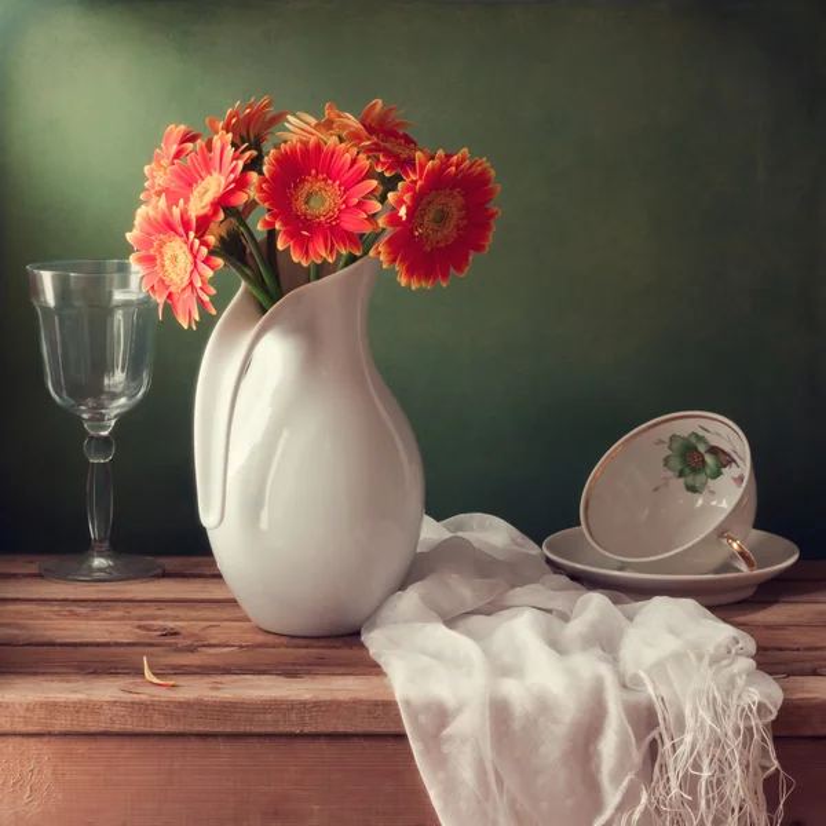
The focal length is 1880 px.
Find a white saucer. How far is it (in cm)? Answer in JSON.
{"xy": [669, 585], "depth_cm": 113.9}
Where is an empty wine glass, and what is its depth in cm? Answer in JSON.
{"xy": [95, 384], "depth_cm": 120.1}
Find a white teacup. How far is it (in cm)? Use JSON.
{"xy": [673, 496], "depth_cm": 125.8}
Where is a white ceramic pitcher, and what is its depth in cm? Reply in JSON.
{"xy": [306, 459], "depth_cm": 104.3}
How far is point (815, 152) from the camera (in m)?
1.29
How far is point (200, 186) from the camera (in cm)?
102.1
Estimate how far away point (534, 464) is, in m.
1.32
